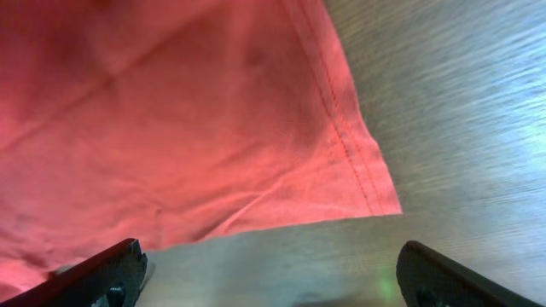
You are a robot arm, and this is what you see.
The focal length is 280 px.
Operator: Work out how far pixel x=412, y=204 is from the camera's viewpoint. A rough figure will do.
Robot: Looks like 15 cm.
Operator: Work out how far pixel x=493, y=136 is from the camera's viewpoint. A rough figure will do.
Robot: Looks like 12 cm.
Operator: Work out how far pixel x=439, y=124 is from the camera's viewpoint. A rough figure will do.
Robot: Looks like 12 cm.
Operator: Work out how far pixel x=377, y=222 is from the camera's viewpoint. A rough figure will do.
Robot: Looks like 16 cm.
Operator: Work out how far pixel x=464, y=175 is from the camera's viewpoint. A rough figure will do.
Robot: Looks like 13 cm.
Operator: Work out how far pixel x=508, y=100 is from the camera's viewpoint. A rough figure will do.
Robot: Looks like 11 cm.
